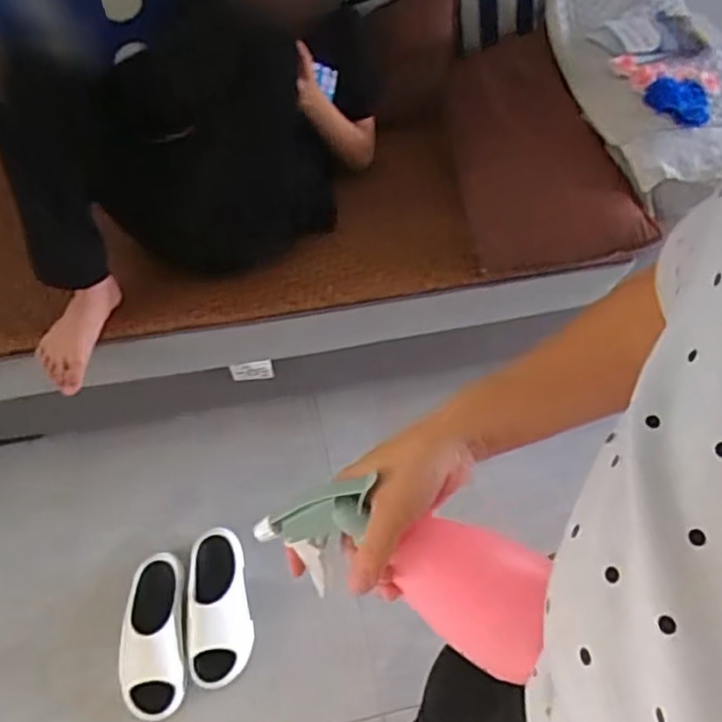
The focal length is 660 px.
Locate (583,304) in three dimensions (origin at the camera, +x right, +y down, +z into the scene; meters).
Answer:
(0.447, -0.113, 1.330)

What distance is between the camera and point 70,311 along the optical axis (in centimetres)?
106.7

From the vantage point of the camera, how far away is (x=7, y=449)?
1375mm

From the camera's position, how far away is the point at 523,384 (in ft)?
1.352

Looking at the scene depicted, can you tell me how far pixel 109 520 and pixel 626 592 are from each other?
1.211 m

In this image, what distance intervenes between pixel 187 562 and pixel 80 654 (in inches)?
9.37

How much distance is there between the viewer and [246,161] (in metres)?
1.310

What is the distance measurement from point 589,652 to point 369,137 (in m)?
1.269

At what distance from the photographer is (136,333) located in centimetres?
111.3

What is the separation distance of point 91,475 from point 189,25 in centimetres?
82.5

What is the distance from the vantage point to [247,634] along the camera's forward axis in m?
1.202

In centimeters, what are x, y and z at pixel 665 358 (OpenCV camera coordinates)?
(11.4, -0.1, 24.8)

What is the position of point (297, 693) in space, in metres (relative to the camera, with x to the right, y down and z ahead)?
(-0.112, 0.588, 1.173)

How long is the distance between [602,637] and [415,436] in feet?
0.648

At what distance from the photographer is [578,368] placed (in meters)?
0.408

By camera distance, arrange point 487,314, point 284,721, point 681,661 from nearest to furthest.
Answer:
point 681,661 < point 284,721 < point 487,314

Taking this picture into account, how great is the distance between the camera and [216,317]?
1132 millimetres

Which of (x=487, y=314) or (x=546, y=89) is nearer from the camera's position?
(x=487, y=314)

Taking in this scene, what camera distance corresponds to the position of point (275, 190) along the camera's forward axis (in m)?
1.382

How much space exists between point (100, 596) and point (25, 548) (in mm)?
162

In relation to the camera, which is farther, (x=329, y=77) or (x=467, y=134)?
(x=467, y=134)

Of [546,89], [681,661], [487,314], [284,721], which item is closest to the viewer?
[681,661]

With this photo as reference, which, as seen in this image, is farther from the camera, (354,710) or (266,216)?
(266,216)
